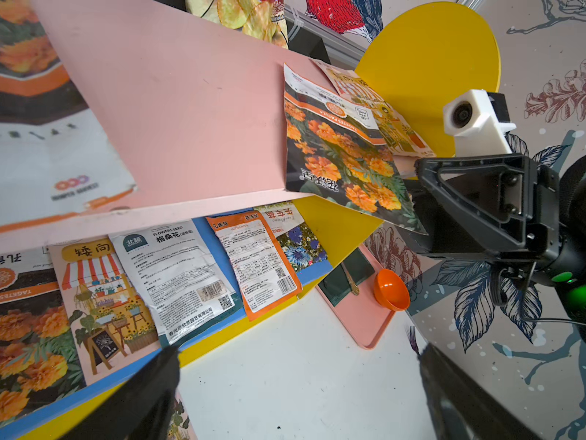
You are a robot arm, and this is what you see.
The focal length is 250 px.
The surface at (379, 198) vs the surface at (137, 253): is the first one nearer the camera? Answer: yep
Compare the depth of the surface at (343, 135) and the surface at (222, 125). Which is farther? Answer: surface at (343, 135)
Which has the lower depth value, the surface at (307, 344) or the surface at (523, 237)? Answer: surface at (523, 237)
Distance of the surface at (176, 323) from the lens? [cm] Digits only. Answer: 30.4
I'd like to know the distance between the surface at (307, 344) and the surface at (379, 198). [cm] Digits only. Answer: 44.6
